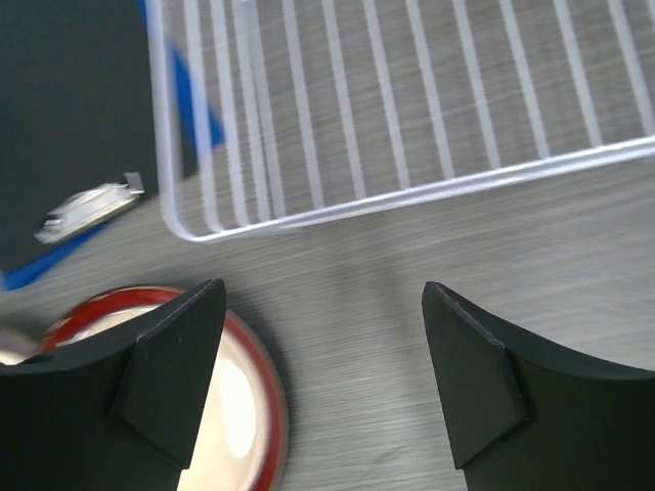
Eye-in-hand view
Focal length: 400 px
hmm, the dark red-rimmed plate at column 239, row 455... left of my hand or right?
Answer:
left
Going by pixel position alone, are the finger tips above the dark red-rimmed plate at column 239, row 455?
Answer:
yes
